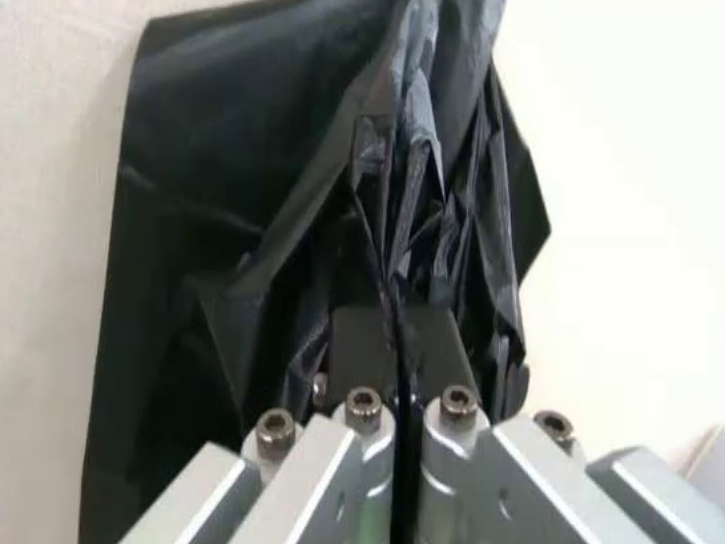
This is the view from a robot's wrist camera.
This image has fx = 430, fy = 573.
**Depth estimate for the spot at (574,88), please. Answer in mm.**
335

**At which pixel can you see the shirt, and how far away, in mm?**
No shirt visible

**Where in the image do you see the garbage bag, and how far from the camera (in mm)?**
(319,237), 144 millimetres

